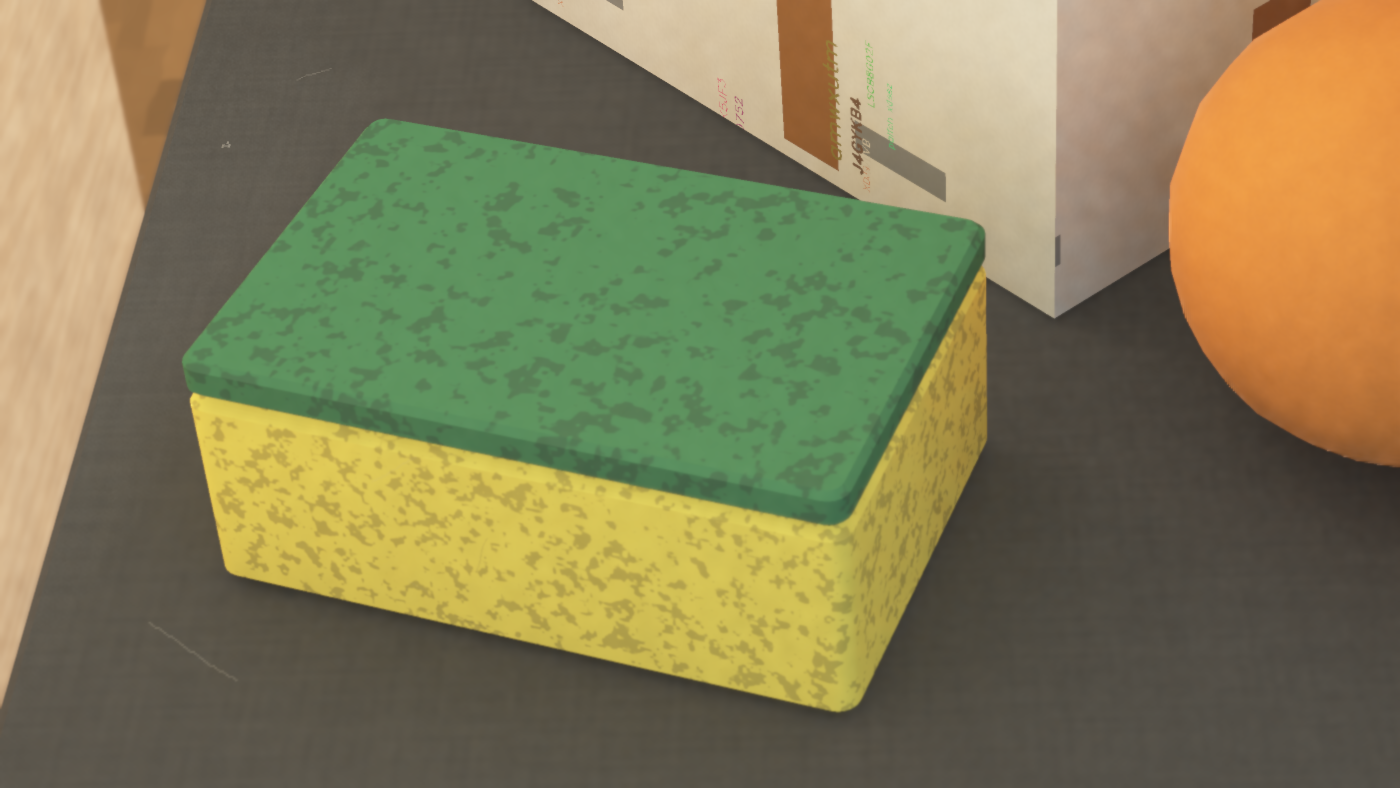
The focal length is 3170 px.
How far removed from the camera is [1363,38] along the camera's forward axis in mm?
432

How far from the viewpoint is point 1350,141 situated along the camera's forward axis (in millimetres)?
421

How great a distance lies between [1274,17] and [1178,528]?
9.0 centimetres

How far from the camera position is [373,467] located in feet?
1.409

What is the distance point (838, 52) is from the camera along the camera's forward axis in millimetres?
504

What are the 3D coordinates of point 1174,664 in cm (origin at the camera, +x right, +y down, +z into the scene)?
(6.5, 3.7, 43.1)

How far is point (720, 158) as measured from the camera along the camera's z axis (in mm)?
531

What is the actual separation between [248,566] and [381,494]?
1.22 inches

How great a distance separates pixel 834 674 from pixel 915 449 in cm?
3.3

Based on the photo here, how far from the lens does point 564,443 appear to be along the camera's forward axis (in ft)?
1.356

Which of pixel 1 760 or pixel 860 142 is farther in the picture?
pixel 860 142

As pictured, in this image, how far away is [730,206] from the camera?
0.451 metres

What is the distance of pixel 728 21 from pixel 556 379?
0.120 meters

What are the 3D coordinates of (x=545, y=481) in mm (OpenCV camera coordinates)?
(-20, 12, 419)

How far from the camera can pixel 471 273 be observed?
443 mm

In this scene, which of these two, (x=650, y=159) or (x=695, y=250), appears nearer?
(x=695, y=250)

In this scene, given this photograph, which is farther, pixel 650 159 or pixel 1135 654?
pixel 650 159
